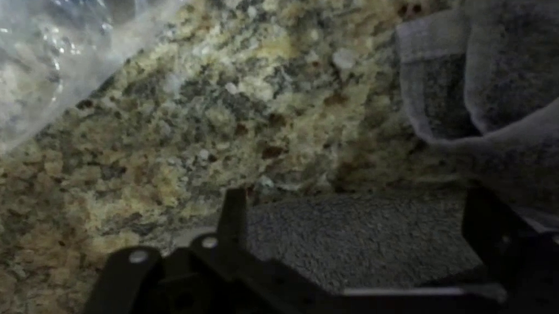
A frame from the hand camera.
How far from the camera would you say the grey towel at pixel 351,241 is (mm)? Use a full sentence.

By my estimate, the grey towel at pixel 351,241 is 183 mm from the camera.

What depth would a depth sensor at the camera report for the grey cloth at pixel 549,60 (mm)? Use a full sentence.

By my estimate, the grey cloth at pixel 549,60 is 159 mm from the camera.

Estimate depth: the point at 240,55. Report lengths in mm. Use a full sentence.

In this image, the depth of the point at 240,55 is roughly 176 mm.

Checking: how far is the point at 4,169 from my camera right now (mm)? Use a full sentence.

The camera sees the point at 4,169 at a depth of 197 mm.

